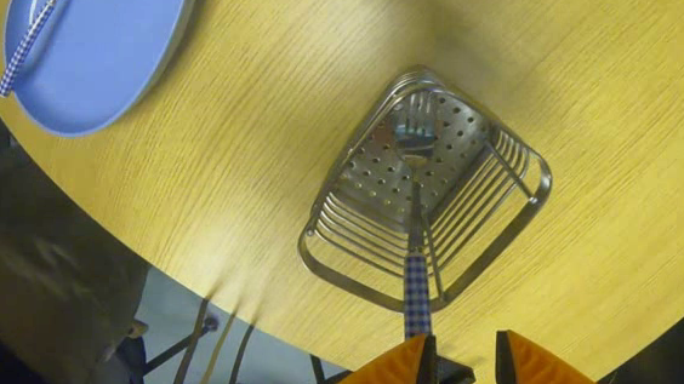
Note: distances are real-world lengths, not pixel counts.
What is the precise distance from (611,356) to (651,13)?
400mm

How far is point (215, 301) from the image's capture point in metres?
0.32

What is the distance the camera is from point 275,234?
0.942 ft

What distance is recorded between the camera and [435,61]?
0.22 metres

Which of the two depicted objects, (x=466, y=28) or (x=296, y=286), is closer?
(x=466, y=28)

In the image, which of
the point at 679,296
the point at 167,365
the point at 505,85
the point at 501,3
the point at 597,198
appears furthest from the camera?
the point at 167,365

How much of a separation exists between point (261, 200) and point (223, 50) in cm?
11.7

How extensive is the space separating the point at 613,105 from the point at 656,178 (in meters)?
0.08

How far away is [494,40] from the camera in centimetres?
21.1

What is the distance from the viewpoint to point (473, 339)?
32.4 centimetres

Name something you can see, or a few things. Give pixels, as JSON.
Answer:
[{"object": "wire cutlery holder", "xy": [426, 199]}, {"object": "blue plate", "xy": [107, 22]}]

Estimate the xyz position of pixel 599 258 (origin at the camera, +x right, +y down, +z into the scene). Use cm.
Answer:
(20.7, 6.6, 27.3)

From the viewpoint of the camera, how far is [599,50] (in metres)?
0.20

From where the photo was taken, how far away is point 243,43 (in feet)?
0.76

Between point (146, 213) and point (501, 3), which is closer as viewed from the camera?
point (501, 3)

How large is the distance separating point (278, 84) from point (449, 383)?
0.35 m

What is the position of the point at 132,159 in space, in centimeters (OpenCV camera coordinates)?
(-16.5, -2.6, 27.5)

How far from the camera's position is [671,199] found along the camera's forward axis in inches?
9.45
